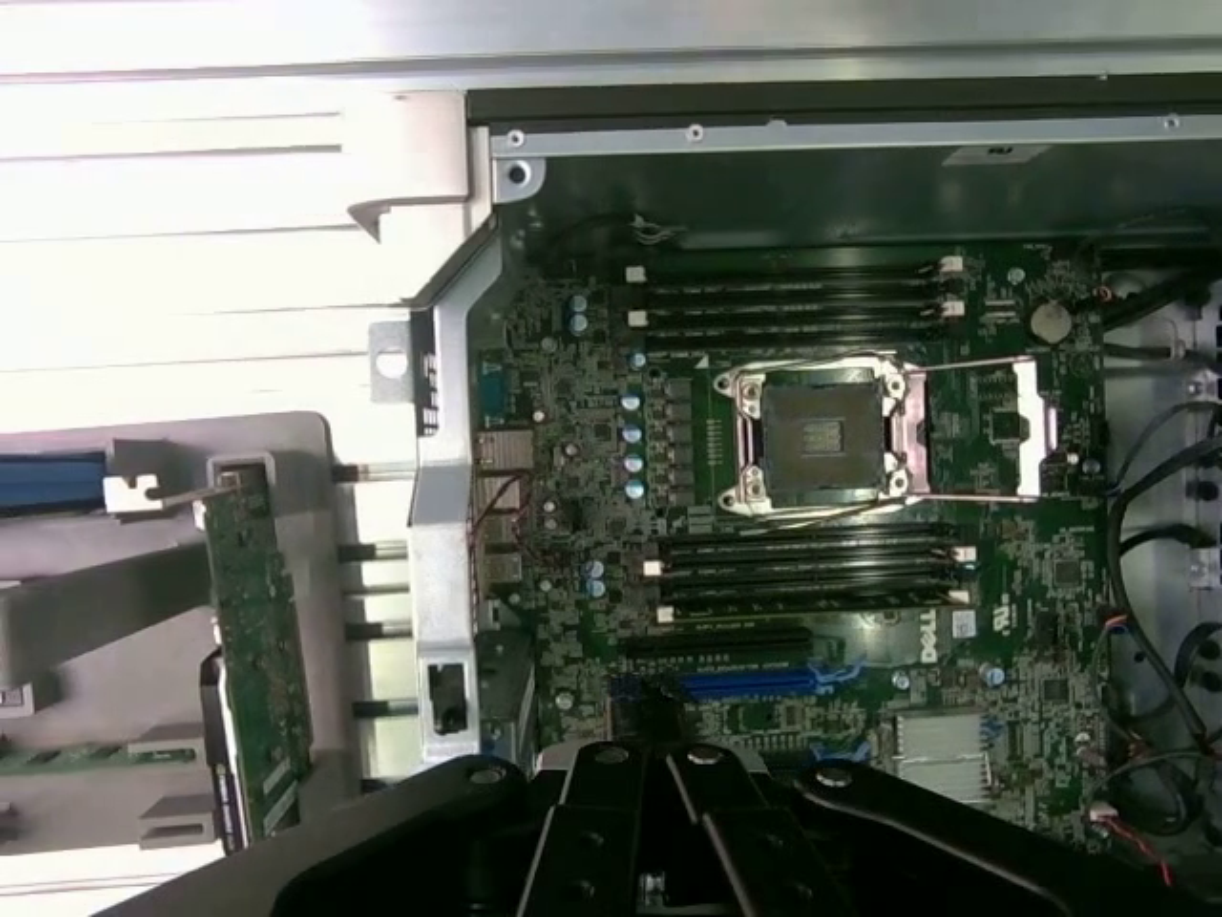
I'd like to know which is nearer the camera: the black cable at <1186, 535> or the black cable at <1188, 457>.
The black cable at <1188, 457>.
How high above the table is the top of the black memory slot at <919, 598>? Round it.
0.04 metres.
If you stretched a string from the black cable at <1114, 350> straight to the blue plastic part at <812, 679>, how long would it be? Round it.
0.22 metres.
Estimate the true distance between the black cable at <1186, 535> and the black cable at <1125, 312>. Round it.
0.12 metres.
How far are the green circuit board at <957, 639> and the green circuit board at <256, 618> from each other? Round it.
0.32 metres.
